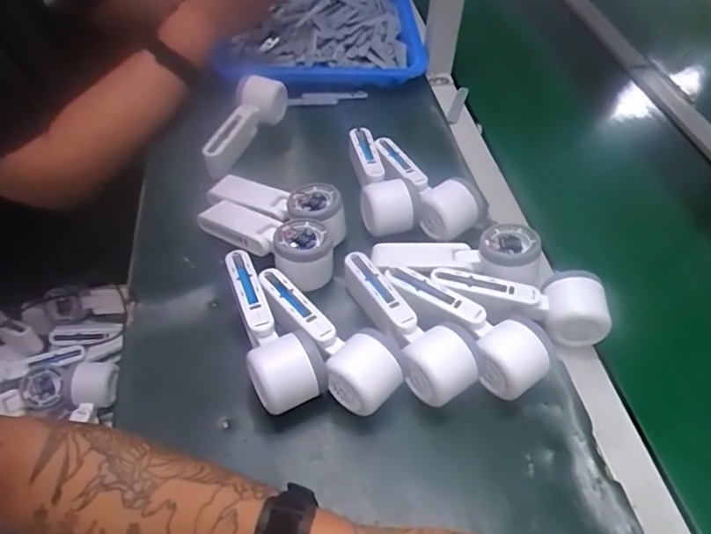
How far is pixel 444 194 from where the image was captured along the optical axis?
0.602 metres

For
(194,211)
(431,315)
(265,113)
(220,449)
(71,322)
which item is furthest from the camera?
(71,322)

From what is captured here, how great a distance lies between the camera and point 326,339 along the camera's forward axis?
1.606ft

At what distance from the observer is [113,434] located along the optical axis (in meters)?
0.397

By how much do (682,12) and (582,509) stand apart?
5.372 ft

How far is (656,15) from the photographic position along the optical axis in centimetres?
166.3

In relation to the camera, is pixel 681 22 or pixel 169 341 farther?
pixel 681 22

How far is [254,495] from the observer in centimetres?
37.8

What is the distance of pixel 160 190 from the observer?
2.081 feet

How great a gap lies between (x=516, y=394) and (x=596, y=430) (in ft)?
0.234

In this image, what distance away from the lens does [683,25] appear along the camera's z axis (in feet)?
5.265

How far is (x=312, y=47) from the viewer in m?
0.806

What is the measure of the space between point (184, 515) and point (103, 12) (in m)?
0.786

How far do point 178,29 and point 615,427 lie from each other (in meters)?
0.706

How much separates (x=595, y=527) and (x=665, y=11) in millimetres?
1675

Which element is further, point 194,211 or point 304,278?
point 194,211

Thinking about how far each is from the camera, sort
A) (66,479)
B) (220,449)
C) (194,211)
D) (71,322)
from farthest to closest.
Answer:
(71,322) → (194,211) → (220,449) → (66,479)

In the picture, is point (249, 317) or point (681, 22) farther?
point (681, 22)

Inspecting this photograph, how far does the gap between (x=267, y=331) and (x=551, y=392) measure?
0.257 metres

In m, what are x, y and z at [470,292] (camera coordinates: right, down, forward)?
(0.107, 0.023, 0.525)

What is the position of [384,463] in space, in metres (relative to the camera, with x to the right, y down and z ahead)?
(0.024, 0.161, 0.462)

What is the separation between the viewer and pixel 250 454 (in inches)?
18.33

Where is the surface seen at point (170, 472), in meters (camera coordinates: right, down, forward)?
(-0.126, 0.140, 0.383)
